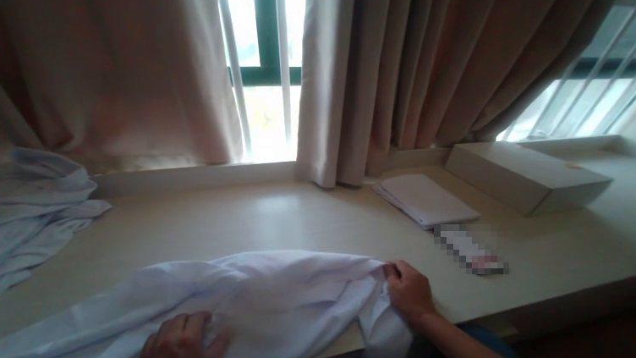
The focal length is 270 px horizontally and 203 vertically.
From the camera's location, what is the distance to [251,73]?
30.16 inches

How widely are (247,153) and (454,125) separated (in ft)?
2.29

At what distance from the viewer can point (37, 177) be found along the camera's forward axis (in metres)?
0.65

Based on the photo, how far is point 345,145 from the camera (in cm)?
73.0

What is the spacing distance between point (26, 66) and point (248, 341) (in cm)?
84.4

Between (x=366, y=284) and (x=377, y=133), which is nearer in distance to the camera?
(x=366, y=284)

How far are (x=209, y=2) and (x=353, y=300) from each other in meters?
0.86

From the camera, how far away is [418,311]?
1.334ft

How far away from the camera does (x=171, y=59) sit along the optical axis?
0.60 meters

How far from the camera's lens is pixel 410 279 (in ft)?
1.50

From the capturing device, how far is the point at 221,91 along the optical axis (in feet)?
2.27

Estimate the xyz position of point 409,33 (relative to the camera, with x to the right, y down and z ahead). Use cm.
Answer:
(22.2, -46.9, 63.4)

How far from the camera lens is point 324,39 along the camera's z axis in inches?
22.89

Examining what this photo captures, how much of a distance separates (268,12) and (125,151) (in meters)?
0.62

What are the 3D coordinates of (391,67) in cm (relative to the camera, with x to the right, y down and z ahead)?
(17.7, -35.9, 63.9)

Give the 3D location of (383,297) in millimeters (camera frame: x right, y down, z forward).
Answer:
(112, 273, 472)

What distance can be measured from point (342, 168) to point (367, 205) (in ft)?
0.53

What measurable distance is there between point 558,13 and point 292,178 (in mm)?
937

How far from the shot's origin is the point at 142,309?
0.45m
